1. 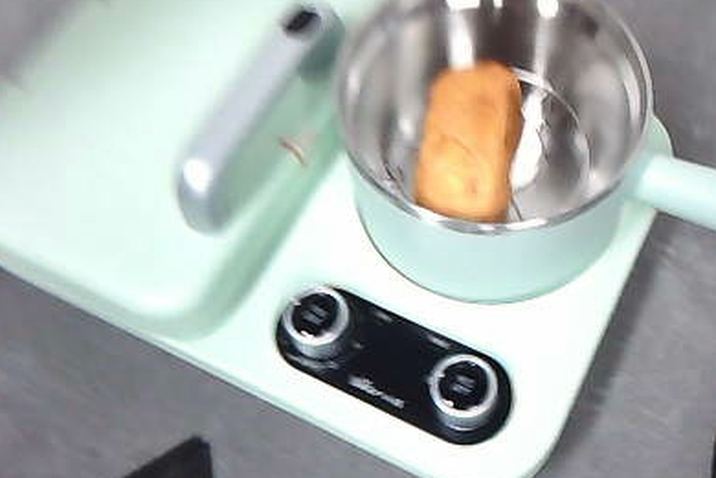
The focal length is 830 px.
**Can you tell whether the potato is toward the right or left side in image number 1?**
right

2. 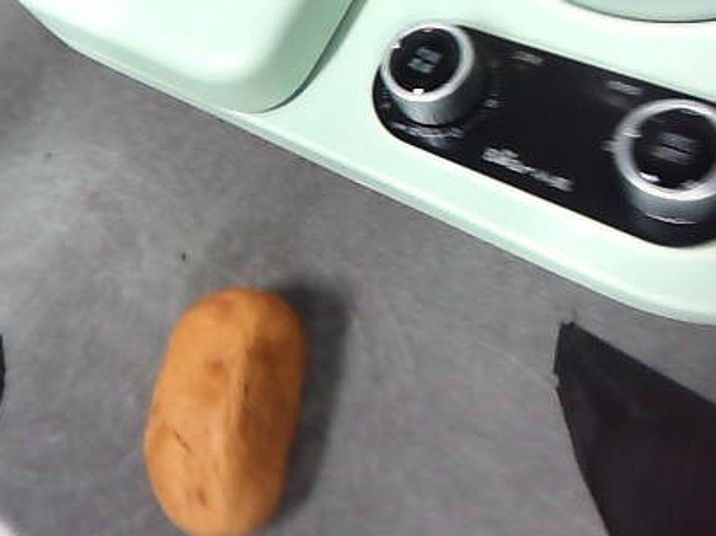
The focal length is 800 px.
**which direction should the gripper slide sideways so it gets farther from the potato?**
right

